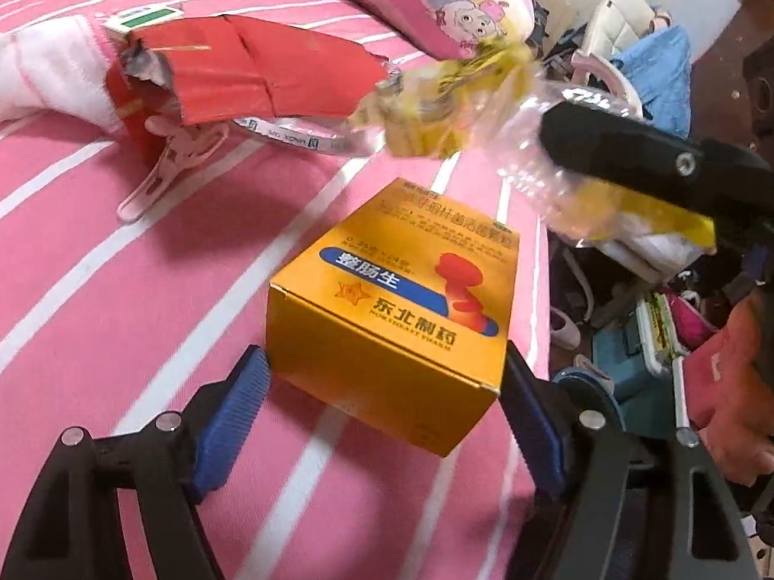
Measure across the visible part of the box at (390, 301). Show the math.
Real span ≈ 6.9 cm
Edges: (299, 256), (504, 358)
Apparent span = sqrt((504 - 299)^2 + (358 - 256)^2) = 229 px
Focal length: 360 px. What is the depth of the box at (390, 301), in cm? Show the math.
Depth = focal length * real span / apparent span = 360 * 6.9 / 229 = 10.8 cm
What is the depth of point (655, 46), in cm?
83.3
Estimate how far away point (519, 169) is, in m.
0.098
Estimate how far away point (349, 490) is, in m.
0.128
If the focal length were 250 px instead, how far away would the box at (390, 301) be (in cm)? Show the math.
Depth = focal length * real span / apparent span = 250 * 6.9 / 229 = 7.5 cm
